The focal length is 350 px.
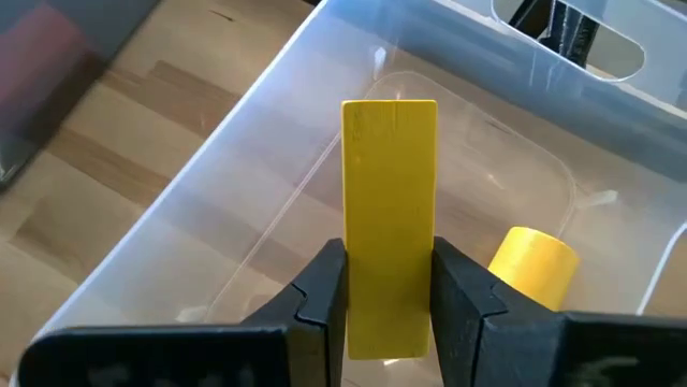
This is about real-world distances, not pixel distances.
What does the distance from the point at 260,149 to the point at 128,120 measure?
7.1 cm

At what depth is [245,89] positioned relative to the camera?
18.6 centimetres

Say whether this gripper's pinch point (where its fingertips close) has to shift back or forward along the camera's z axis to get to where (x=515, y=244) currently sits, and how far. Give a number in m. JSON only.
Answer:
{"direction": "forward", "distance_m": 0.035}

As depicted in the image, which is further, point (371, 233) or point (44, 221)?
point (44, 221)

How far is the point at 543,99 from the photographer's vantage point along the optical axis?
0.172 meters

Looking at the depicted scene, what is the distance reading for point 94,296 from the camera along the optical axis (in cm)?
16.0

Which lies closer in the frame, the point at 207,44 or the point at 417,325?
the point at 417,325

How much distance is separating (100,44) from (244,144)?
87mm

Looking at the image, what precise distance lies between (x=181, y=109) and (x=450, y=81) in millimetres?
143

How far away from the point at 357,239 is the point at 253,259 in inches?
3.44

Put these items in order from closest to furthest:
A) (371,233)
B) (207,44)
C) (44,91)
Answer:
(371,233), (44,91), (207,44)

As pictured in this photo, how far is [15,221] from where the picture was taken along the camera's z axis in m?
0.167

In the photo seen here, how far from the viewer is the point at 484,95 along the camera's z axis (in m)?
0.185

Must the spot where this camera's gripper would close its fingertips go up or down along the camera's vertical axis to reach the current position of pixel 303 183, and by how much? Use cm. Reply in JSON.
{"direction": "up", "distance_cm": 2.4}

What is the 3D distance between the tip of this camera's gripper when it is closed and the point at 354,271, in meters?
0.017

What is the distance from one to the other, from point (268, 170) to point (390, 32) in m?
0.100

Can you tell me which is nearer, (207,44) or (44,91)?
(44,91)

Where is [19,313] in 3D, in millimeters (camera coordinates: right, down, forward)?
(-151, 54, 158)

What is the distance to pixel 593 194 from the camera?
0.175m

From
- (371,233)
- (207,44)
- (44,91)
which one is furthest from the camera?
(207,44)

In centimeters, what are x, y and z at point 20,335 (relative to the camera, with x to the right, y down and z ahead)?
(-14.8, 6.4, 15.5)

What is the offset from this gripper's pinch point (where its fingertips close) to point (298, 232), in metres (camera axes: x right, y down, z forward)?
(-0.035, 0.000, 0.059)

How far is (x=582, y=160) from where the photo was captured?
0.178 metres

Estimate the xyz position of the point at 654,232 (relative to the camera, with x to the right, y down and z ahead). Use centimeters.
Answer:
(15.0, 1.9, 17.1)

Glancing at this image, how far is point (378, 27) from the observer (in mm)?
191

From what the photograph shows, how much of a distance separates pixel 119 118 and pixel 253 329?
19.0 cm

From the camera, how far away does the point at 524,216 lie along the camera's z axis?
17.2 centimetres
